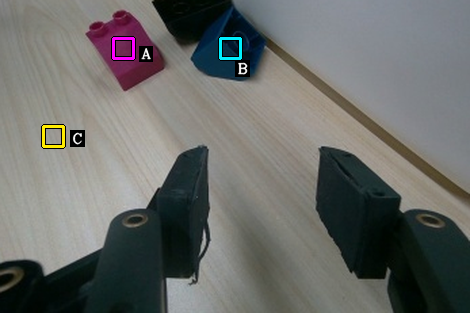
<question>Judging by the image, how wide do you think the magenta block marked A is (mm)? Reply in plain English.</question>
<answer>Best guess: 30 mm.</answer>
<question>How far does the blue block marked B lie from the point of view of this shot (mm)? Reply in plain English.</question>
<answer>It's 180 mm away.</answer>
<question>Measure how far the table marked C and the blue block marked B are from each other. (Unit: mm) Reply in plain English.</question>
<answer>They're about 121 mm apart.</answer>
